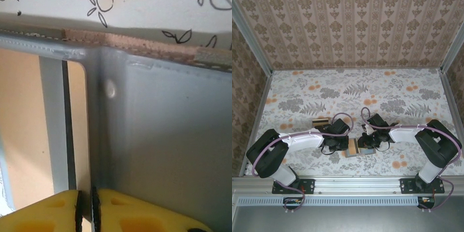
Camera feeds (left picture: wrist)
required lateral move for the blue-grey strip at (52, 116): left
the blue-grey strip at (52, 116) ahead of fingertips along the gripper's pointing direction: 1.2 centimeters
